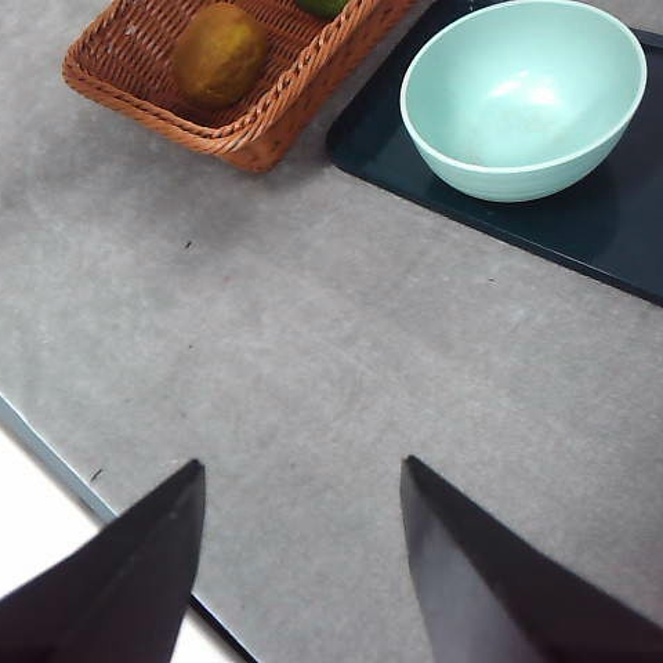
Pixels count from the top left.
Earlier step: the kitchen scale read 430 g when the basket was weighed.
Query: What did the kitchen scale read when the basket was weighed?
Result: The kitchen scale read 430 g.
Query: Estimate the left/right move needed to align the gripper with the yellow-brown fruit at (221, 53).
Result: Left 2.1 in
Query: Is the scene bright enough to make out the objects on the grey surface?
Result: Yes, the scene is lit well enough to make out the objects clearly.
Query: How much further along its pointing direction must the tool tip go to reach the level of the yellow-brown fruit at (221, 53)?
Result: 13.9 in
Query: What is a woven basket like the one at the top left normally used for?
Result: It is normally used for holding or carrying things such as fruit or bread.
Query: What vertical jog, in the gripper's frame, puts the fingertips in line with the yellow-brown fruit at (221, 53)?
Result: Up 3.7 in
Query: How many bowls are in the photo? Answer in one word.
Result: One
